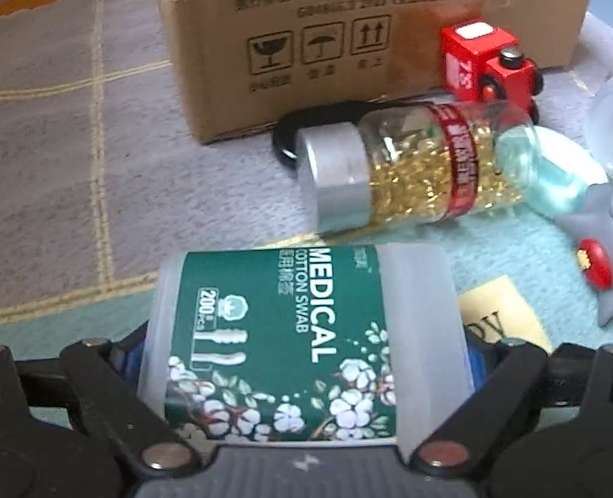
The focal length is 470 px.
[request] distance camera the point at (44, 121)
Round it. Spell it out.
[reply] nine inches
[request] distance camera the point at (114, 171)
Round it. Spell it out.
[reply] eight inches
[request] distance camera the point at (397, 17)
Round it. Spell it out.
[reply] eight inches
